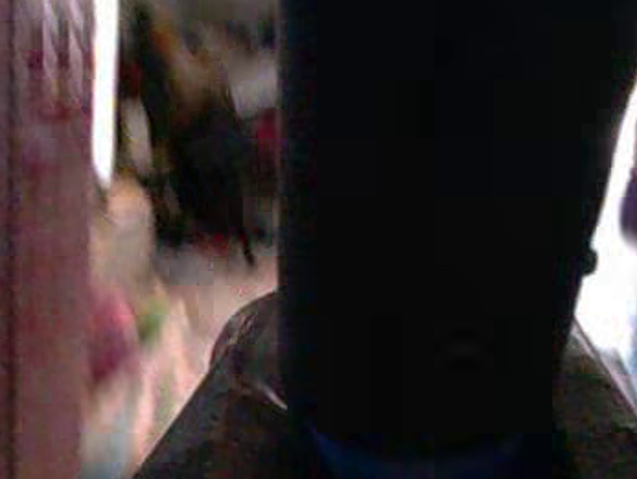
what's the real distance the spot at <416, 34> to the spot at <39, 402>
Reply in plain English. Answer: The distance from the spot at <416, 34> to the spot at <39, 402> is 773 millimetres.
Estimate the true distance between the spot at <553, 448> and the spot at <396, 450>. Reply in plain English. Answer: The direct distance between the spot at <553, 448> and the spot at <396, 450> works out to 15 millimetres.
Which would the camera see as farther away: the spot at <553, 448> or the spot at <39, 402>? Reply in plain English. Answer: Of the spot at <553, 448> and the spot at <39, 402>, the one with the larger depth is the spot at <39, 402>.
